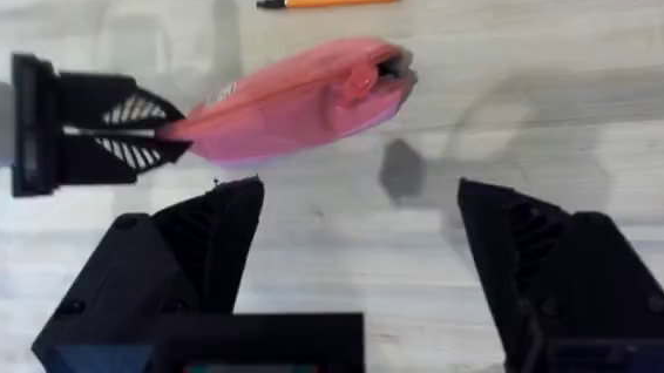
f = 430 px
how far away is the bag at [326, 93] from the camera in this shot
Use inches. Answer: 13.3 in
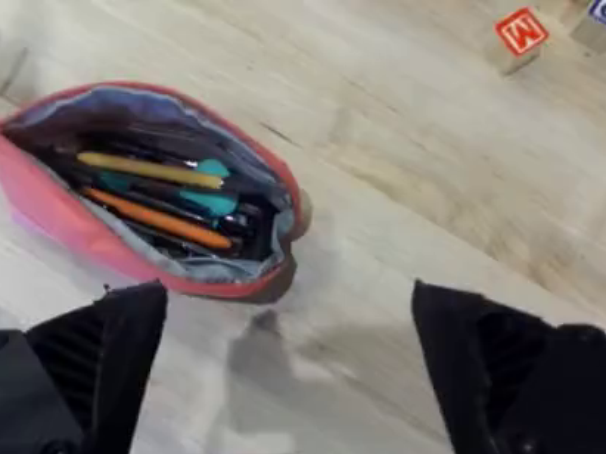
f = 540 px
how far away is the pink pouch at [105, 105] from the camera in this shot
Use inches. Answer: 13.2 in
